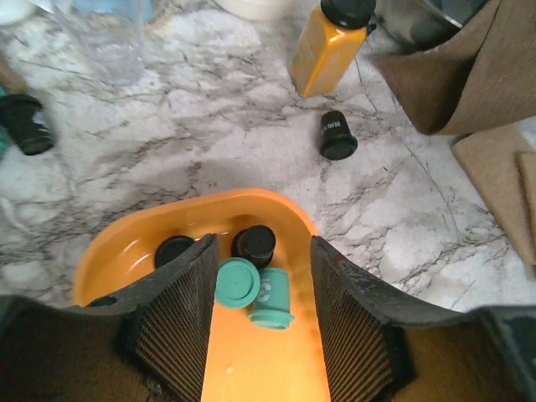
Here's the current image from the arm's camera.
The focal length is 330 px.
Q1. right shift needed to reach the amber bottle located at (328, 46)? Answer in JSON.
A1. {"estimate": true}

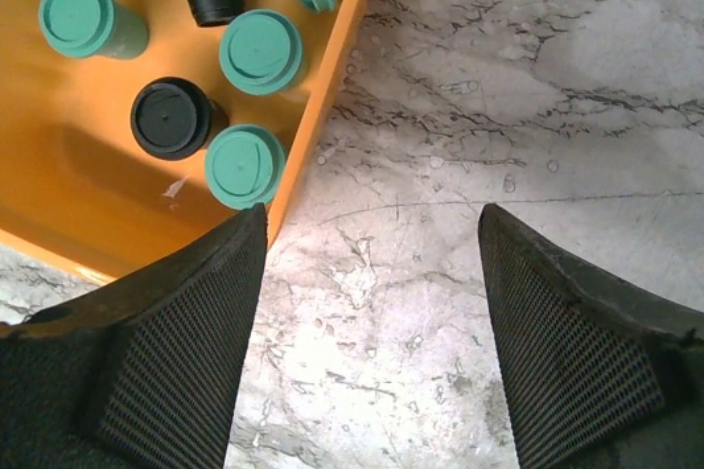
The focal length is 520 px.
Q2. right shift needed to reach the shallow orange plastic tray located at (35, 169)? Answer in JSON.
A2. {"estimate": false}

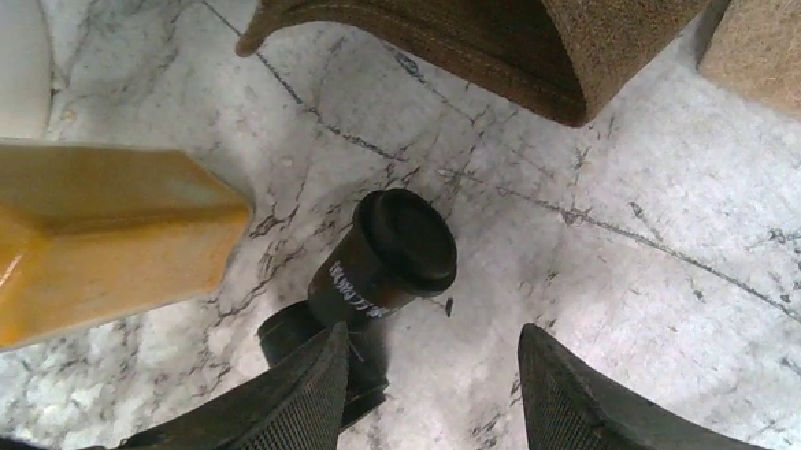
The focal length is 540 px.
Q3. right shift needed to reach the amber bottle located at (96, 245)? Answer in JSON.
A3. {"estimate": false}

